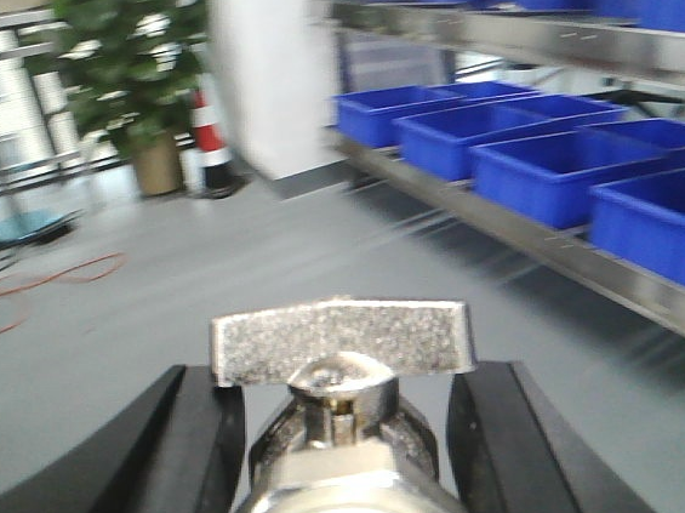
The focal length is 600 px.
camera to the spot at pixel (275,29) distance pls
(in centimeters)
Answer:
242.2 cm.
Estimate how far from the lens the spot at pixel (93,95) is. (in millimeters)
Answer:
2532 mm.
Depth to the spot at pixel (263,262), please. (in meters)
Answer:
2.387 m.
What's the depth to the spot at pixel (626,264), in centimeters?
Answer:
143.0 cm.
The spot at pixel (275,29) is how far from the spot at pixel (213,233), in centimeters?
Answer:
90.8 cm.
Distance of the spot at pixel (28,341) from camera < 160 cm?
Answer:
No.
